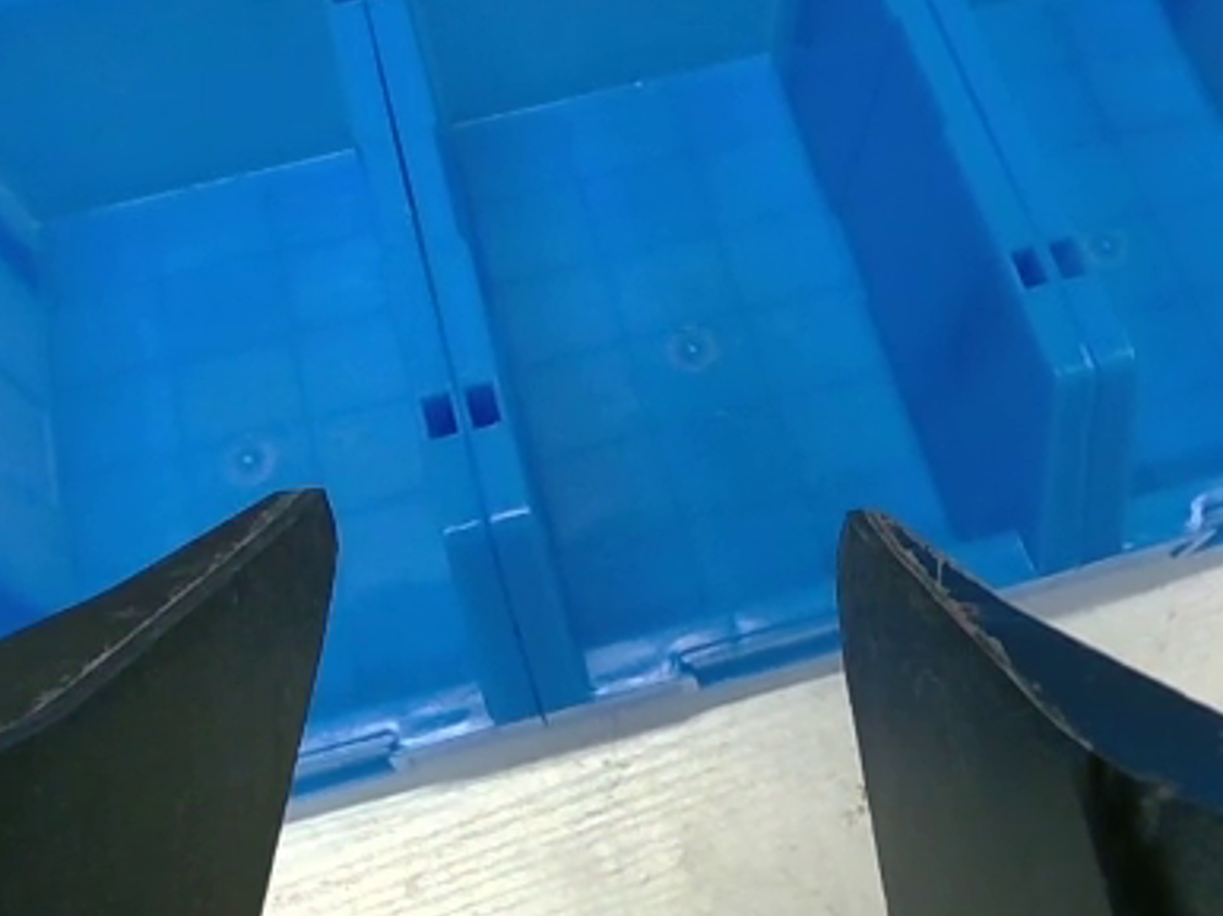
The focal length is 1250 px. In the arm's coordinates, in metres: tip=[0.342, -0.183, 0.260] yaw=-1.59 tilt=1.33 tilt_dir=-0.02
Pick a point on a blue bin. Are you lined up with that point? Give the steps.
Blue bin: pixel (692, 315)
Where the gripper would land if lowered straight down: (610, 797)
Error right in the image: about 0.025 m
Error up in the image: about 0.159 m
Image right, in the arm's axes = (cos(yaw), sin(yaw)) = (cos(-1.59), sin(-1.59)) = (-0.019, -1.000)
Image up, in the arm's axes = (-sin(yaw), cos(yaw)) = (1.000, -0.019)
Move = error right * image right + error up * image up = 0.025 * (-0.019, -1.000) + 0.159 * (1.000, -0.019) = (0.159, -0.028) m
New position = tip + move = (0.342, -0.183) + (0.159, -0.028) = (0.501, -0.211) m
Distance to move = sqrt(0.159^2 + (-0.028)^2) = 0.161 m
Lined up (within 0.02 m)? 0.161 >= 0.02, so no
